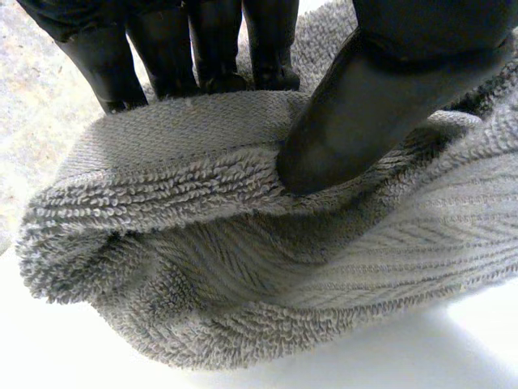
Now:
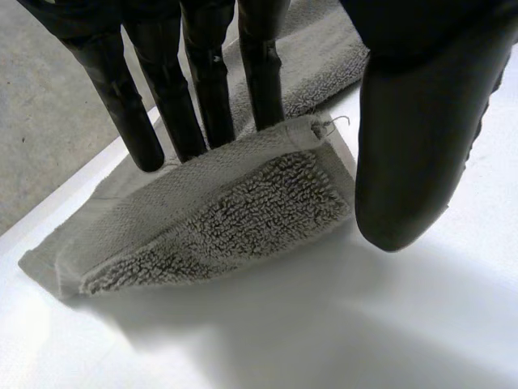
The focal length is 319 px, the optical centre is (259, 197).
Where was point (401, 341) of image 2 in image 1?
out of view
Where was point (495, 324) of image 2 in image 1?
out of view
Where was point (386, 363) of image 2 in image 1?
out of view
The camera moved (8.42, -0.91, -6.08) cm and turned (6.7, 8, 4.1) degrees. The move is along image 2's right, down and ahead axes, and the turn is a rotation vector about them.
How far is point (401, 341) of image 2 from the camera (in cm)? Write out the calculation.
In image 1: out of view, so can't triangulate
Depth by eye ~ 20.6 cm
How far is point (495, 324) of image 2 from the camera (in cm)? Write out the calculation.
In image 1: out of view, so can't triangulate
Depth by eye ~ 19.6 cm
